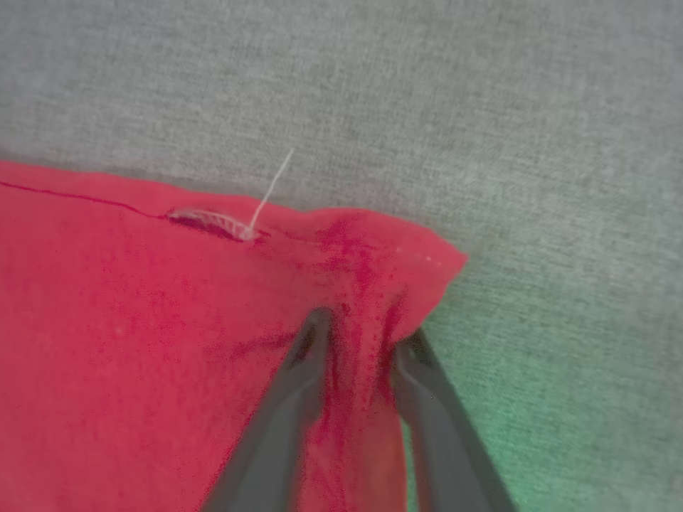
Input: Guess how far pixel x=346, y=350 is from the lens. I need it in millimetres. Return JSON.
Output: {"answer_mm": 92}
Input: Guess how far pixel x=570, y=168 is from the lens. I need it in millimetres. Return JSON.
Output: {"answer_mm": 103}
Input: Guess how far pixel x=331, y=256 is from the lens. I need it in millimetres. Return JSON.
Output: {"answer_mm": 95}
